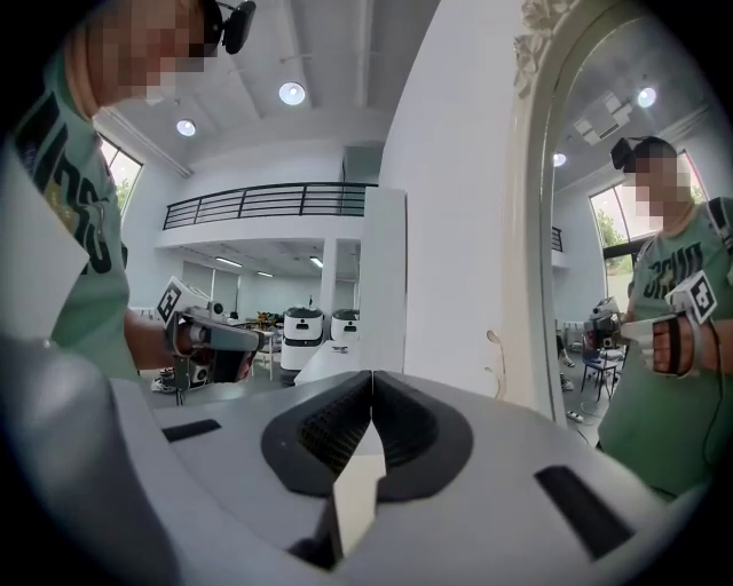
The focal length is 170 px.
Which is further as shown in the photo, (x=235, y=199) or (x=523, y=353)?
(x=235, y=199)

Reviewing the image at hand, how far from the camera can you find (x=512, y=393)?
17.6 cm

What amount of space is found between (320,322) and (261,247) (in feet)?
8.60

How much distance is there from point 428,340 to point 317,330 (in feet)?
6.54

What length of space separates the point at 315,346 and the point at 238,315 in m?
6.32

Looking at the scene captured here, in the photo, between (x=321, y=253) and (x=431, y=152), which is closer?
(x=431, y=152)

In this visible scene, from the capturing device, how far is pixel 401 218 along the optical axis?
95.6 centimetres

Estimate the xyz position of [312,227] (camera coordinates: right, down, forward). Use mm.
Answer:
(-1110, -1181, 3148)

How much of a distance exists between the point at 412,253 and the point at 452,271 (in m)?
0.42

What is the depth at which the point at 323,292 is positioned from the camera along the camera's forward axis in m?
3.04

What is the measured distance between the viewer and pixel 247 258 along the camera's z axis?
14.631 feet

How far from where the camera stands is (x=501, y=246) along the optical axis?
10.20 inches

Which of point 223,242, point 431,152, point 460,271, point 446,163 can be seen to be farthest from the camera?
point 223,242

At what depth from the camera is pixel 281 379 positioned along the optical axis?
2058 mm

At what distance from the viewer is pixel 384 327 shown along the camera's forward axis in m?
0.90

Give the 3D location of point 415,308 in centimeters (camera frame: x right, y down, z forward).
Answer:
(20.6, 9.2, 76.6)

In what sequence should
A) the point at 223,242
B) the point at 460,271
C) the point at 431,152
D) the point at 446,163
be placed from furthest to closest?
1. the point at 223,242
2. the point at 431,152
3. the point at 446,163
4. the point at 460,271

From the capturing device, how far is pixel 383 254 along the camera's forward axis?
3.054 feet

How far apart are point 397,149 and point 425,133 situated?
2.688 feet

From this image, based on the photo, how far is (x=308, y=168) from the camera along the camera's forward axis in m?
3.45

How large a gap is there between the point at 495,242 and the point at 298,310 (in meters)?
2.37

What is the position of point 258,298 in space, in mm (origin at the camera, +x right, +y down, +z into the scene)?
(-4598, 412, 6425)

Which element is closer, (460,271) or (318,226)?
(460,271)
